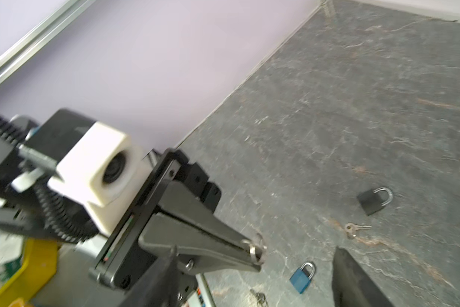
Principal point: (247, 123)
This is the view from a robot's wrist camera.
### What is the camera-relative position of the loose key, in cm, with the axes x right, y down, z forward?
[16.3, 16.3, 40.2]

